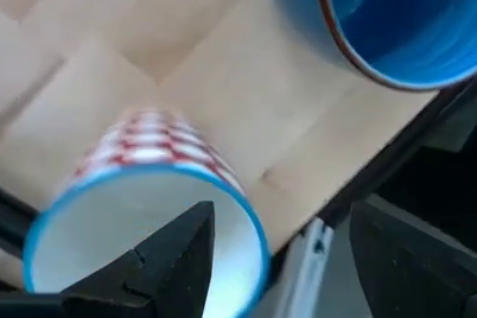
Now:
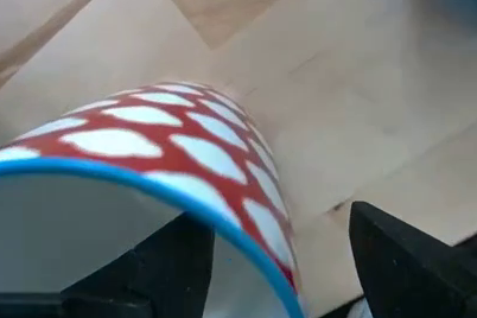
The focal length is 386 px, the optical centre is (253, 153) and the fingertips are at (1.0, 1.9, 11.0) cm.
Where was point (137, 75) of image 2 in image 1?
[109, 113]
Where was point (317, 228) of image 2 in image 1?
[257, 190]
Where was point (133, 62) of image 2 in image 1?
[103, 104]
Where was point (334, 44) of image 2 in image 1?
[239, 67]
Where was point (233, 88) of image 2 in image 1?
[178, 107]
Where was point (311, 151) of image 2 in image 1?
[240, 138]
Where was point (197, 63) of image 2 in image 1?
[149, 95]
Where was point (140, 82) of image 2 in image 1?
[113, 118]
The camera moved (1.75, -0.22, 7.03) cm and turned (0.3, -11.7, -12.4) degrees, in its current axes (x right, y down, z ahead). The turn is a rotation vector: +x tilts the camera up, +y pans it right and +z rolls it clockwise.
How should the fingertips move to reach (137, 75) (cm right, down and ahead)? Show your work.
Same point in image 1: (109, 113)
Lens distortion: small
Without the rotation = (109, 113) rotated by (-0.3, 11.7, 12.4) degrees = (204, 97)
Disparity in x = 204 - 137 = 67 px
Pixels from centre = 204 - 253 = -49 px
Depth = (focal length * move right - pixels from centre * move ahead) / disparity = (386 * 1.75 - (-49) * 7.03) / 67 = (675.5 - (-344.47)) / 67 = 1019.97 / 67 = 15.2 cm
Right of the camera = (x - centre x) * depth / focal length = (137 - 253) * 15.2 / 386 = -4.6 cm
Down from the camera = (y - centre y) * depth / focal length = (75 - 153) * 15.2 / 386 = -3.1 cm
From the fingertips = (right, down, depth) - fingertips = (-4.6, -3.1, 15.2) - (1.0, 1.9, 11.0) = (-5.6, -5.0, 4.2) cm
Is that point where the fingertips would close? no
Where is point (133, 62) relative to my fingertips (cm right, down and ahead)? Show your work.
Same point in image 1: (103, 104)
Lens distortion: small
Without the rotation = (103, 104) rotated by (-0.3, 11.7, 12.4) degrees = (200, 87)
Disparity in x = 200 - 133 = 67 px
Pixels from centre = 200 - 253 = -53 px
Depth = (focal length * move right - pixels from centre * move ahead) / disparity = (386 * 1.75 - (-53) * 7.03) / 67 = (675.5 - (-372.59)) / 67 = 1048.09 / 67 = 15.6 cm
Right of the camera = (x - centre x) * depth / focal length = (133 - 253) * 15.6 / 386 = -4.8 cm
Down from the camera = (y - centre y) * depth / focal length = (62 - 153) * 15.6 / 386 = -3.7 cm
From the fingertips = (right, down, depth) - fingertips = (-4.8, -3.7, 15.6) - (1.0, 1.9, 11.0) = (-5.8, -5.6, 4.6) cm
Is that point where the fingertips would close? no
